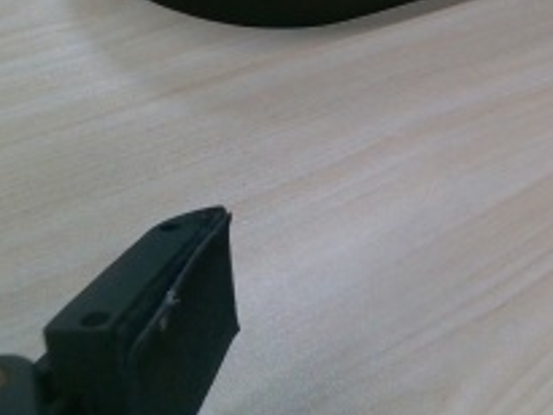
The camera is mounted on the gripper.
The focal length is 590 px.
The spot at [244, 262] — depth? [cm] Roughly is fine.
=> 17 cm
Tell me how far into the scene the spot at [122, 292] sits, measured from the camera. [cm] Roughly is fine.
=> 8 cm
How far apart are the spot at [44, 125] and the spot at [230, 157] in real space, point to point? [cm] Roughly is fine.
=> 5 cm
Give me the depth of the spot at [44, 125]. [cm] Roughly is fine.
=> 18 cm
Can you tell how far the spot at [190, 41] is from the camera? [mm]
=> 207 mm
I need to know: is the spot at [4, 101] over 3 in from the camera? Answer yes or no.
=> yes
